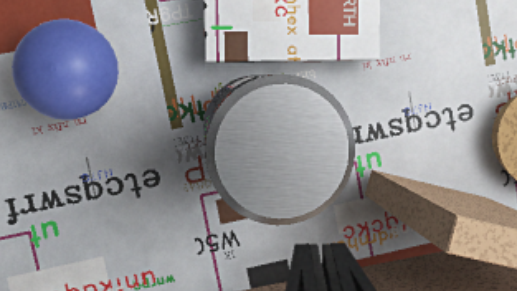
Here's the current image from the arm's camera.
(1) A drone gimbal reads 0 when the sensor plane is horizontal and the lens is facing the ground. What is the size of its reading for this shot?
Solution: 9°.
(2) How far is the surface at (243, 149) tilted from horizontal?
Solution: 0°.
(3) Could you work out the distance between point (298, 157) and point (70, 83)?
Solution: 5.2 in.
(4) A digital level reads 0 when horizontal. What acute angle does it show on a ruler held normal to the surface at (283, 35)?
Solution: 90°.
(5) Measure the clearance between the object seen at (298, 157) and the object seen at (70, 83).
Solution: 2.1 in.
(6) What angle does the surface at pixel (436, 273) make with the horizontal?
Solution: 90°.
